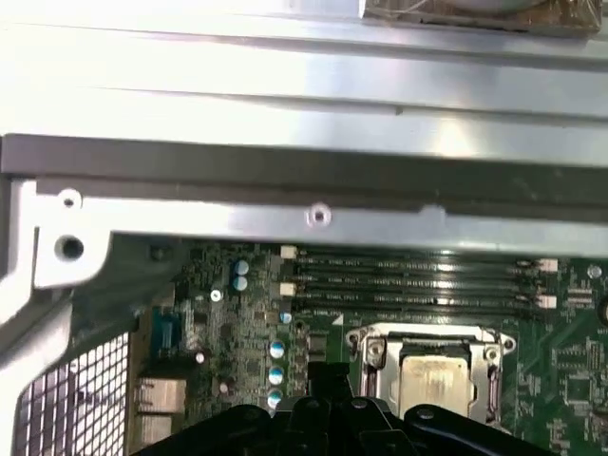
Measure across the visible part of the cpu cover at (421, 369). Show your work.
True size: about 8.9 cm
Edge pixels: (350, 361), (501, 378)
Size in the image = sqrt((501 - 350)^2 + (378 - 361)^2) = 152 px
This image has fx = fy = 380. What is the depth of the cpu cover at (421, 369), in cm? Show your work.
Depth = focal length * true size / size in the image = 380 * 8.9 / 152 = 22.2 cm
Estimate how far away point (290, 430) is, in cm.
9.5
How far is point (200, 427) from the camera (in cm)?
9.8
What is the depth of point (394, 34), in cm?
25.4
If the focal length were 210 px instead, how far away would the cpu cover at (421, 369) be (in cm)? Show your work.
Depth = focal length * true size / size in the image = 210 * 8.9 / 152 = 12.3 cm
